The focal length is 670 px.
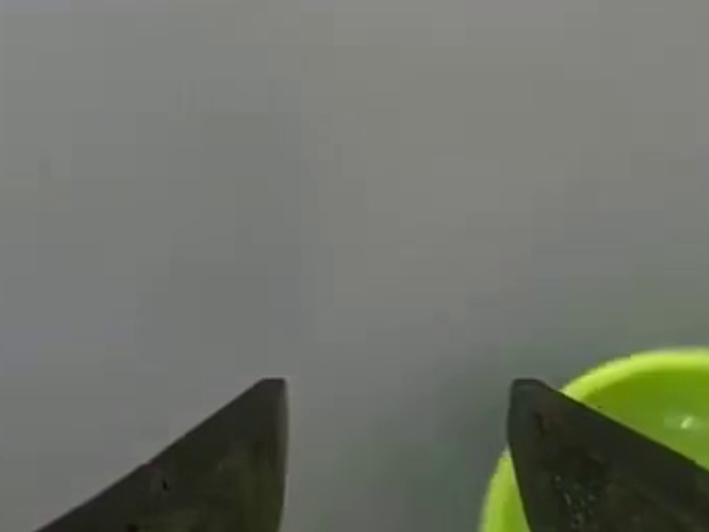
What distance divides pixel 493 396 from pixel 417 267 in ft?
0.110

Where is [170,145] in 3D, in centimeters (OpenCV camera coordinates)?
(-3.3, -2.1, 11.8)

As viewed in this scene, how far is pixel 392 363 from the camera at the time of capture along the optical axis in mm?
135

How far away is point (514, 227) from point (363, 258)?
0.031 m

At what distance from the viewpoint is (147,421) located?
0.128 meters

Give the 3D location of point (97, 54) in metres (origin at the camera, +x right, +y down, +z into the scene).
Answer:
(-0.043, -0.036, 0.113)

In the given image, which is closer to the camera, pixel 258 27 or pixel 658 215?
pixel 258 27

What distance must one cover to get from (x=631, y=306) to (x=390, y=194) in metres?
0.058

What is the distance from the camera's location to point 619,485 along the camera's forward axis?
72mm

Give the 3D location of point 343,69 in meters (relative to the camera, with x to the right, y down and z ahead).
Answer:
(-0.002, -0.035, 0.121)

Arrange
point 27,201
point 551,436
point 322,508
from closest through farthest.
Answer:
point 551,436
point 27,201
point 322,508

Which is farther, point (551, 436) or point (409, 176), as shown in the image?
point (409, 176)

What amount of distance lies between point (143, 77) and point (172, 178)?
18 millimetres

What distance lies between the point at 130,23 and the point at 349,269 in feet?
0.189

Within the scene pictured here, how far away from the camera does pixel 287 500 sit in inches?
5.37

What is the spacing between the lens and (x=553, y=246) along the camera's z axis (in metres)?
0.136

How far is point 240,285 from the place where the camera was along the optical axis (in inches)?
4.94

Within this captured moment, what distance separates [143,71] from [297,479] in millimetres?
84

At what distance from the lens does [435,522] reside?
144 mm

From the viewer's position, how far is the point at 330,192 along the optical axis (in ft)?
0.411

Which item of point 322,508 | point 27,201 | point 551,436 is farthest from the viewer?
point 322,508

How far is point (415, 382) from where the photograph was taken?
13.6 centimetres
